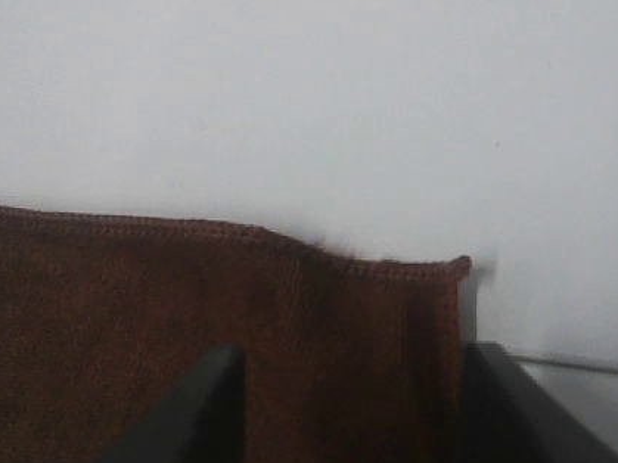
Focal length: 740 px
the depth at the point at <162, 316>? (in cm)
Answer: Around 18.2 centimetres.
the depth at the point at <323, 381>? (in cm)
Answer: Around 16.4 centimetres.
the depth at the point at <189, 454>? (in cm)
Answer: Around 8.7 centimetres.
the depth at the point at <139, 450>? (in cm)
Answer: Around 8.6 centimetres.
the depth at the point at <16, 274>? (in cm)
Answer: Around 20.2 centimetres.
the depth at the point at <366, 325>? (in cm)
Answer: Around 16.7 centimetres.
